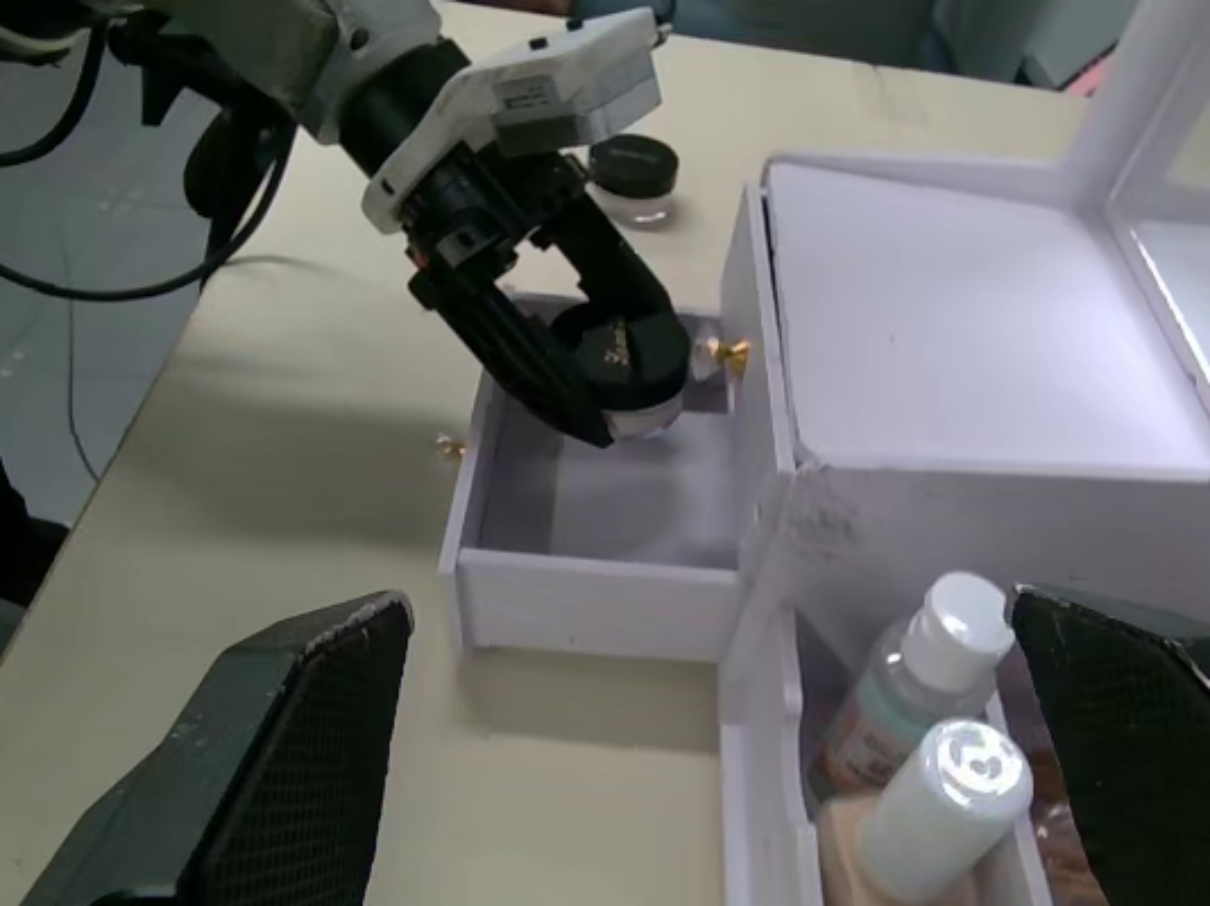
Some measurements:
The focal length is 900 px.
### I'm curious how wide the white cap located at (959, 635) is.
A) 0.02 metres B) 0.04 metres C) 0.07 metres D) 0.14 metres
A

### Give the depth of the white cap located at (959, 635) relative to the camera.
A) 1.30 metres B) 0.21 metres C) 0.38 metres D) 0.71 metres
B

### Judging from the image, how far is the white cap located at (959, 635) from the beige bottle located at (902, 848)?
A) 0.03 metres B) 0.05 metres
B

